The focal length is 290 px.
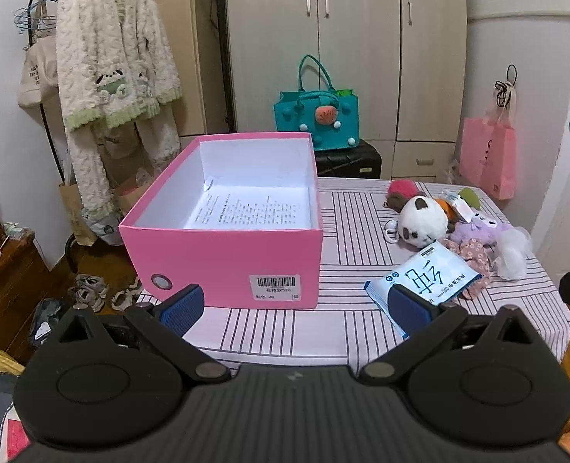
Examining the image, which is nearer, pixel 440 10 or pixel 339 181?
pixel 339 181

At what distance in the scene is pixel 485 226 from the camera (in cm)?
35.0

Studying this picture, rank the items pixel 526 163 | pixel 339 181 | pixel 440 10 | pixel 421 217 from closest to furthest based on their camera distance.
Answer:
pixel 421 217
pixel 339 181
pixel 526 163
pixel 440 10

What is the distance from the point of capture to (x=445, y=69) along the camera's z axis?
961mm

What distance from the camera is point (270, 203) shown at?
0.476m

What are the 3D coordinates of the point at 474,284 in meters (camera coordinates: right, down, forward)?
(0.219, 0.064, 0.277)

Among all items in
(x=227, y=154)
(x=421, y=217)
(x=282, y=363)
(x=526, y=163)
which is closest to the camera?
(x=282, y=363)

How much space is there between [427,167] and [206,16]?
126.5cm

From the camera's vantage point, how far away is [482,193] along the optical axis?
19.68 inches

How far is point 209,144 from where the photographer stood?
0.477 m

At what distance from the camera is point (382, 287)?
295mm

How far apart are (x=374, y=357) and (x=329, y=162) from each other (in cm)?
82.4

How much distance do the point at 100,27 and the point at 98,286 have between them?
105.9cm

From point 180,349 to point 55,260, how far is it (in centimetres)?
156.8

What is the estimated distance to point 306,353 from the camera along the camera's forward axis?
259 mm

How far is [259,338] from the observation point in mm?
274

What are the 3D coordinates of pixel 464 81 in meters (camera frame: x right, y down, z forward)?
(0.822, -0.679, 0.996)

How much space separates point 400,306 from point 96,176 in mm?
984

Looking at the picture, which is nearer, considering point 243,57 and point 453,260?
point 453,260

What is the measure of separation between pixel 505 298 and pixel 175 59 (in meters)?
1.330

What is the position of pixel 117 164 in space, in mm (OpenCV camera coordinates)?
(-839, -325, 1236)

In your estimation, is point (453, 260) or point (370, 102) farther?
point (370, 102)

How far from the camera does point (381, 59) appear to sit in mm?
954
